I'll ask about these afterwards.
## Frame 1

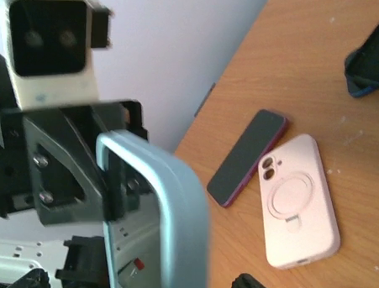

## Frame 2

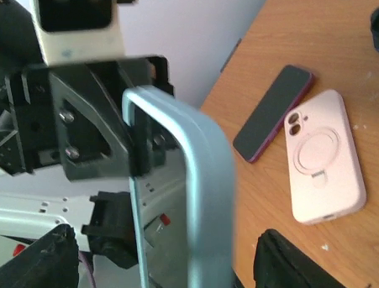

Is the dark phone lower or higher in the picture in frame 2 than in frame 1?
Higher.
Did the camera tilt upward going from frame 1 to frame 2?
No.
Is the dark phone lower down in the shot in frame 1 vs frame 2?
Yes.
